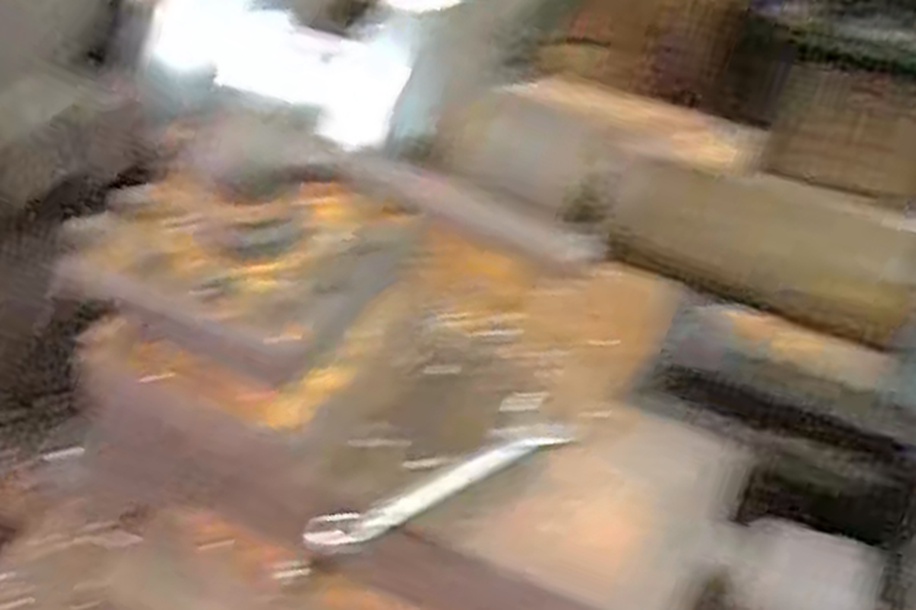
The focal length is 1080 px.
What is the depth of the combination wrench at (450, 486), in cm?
55.7
